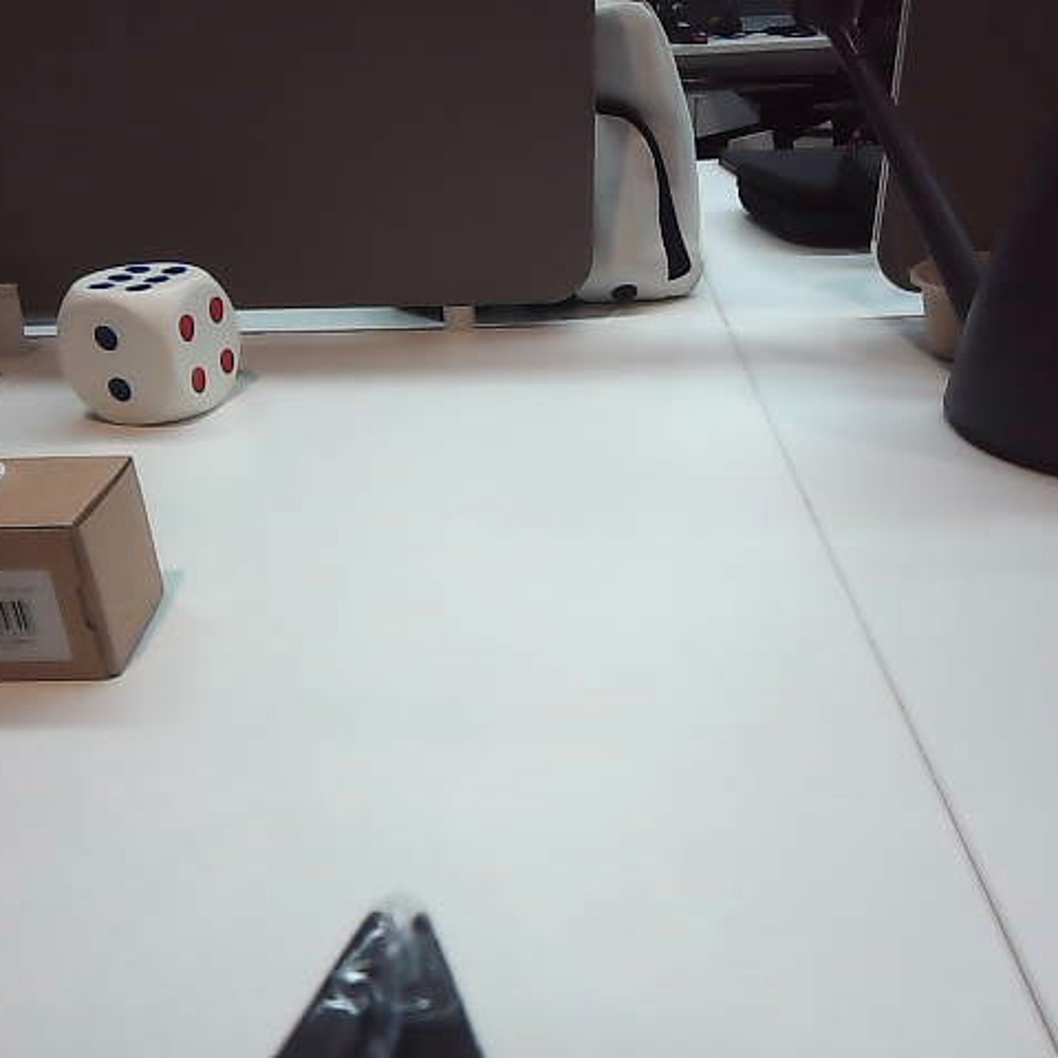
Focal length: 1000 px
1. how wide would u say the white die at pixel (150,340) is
I'd say 11.0cm.
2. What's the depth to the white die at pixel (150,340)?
Roughly 59.0cm.
